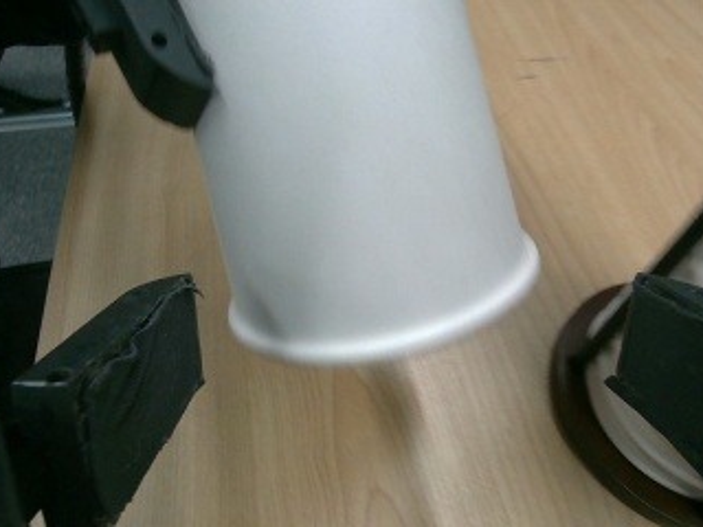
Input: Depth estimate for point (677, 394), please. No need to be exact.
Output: about 69 mm
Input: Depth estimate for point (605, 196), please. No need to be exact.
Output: about 269 mm
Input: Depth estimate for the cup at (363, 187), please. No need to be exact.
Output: about 97 mm
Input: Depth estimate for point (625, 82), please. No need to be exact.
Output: about 334 mm
